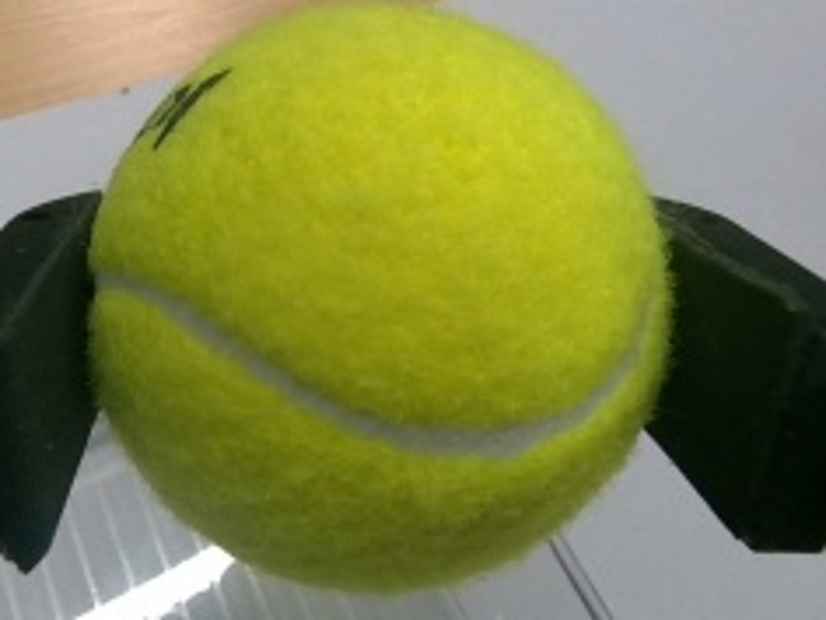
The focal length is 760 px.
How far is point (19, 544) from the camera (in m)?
0.08
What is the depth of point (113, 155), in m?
0.29
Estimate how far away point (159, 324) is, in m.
0.08
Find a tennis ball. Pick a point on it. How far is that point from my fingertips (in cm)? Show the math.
Where the fingertips would meet: at (345, 279), depth ≈ 10.8 cm
Tennis ball: at (379, 306), depth ≈ 7.3 cm
Ahead = object depth - fingertip depth = 7.3 - 10.8 = -3.5 cm
Right of the fingertips ≈ 0.2 cm
Down from the fingertips ≈ 0.4 cm
Straight-line distance = √(ahead² + right² + down²) = √((-3.5)² + 0.2² + 0.4²) = 3.5 cm
